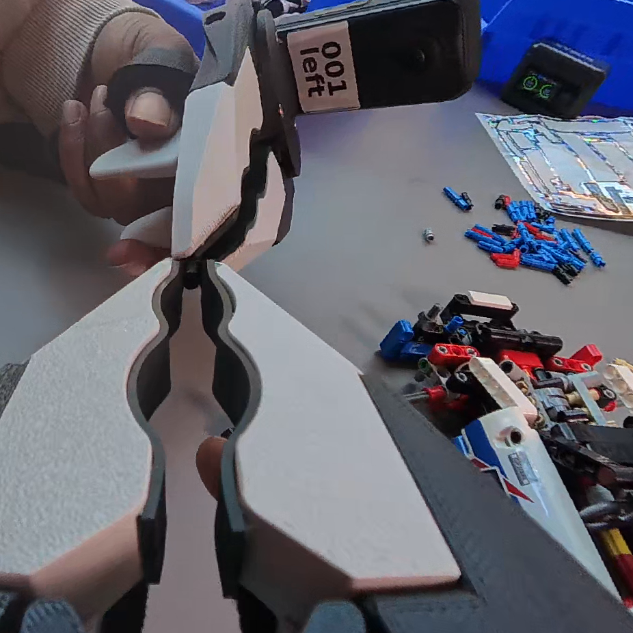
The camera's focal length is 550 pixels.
> Distance, the surface at (315, 398) to the surface at (595, 513)?
(1) 76 millimetres
(2) 160 millimetres
2
> Give me the range from the camera to the surface at (102, 557).
(1) 41 millimetres
(2) 63 millimetres
(3) 97 millimetres
2
> Which one is farther, camera-wise: the surface at (299, 612) or the surface at (82, 326)?
(1) the surface at (299, 612)
(2) the surface at (82, 326)
2
